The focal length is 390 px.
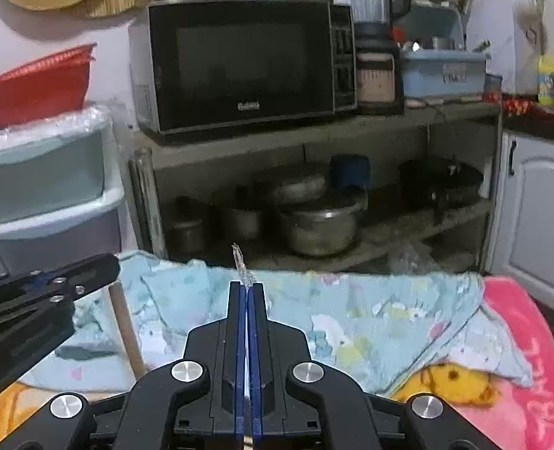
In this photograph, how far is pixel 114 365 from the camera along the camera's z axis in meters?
0.469

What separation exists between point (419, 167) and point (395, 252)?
0.404 metres

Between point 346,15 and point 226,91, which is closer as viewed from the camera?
point 226,91

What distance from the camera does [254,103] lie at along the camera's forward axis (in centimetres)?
75.2

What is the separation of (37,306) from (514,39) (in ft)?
5.695

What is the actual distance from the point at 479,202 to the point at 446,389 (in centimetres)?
103.6

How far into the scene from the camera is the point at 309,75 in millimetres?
776

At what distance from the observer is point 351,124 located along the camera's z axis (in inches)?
34.05

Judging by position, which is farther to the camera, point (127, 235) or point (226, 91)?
point (127, 235)

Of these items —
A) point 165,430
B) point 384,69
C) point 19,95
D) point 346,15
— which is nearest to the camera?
point 165,430

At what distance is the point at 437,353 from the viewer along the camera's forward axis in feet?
1.501

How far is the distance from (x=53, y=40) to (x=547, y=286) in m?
1.775

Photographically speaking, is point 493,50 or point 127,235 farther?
point 493,50

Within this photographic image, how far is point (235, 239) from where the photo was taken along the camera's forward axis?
108.5cm

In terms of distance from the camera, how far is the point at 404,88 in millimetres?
995

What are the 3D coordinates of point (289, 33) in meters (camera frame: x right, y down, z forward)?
(0.031, -0.394, 0.724)

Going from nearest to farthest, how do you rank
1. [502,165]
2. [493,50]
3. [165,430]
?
[165,430]
[502,165]
[493,50]

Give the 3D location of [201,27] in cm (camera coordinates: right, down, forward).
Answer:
(-14.0, -37.4, 65.1)

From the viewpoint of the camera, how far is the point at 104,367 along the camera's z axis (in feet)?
1.521

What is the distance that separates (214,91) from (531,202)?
1.130 metres

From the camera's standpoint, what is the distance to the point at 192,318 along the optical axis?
50.0 centimetres

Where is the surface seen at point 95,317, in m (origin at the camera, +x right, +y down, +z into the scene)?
(-0.258, 0.138, 0.501)

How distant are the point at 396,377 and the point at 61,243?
68.1cm
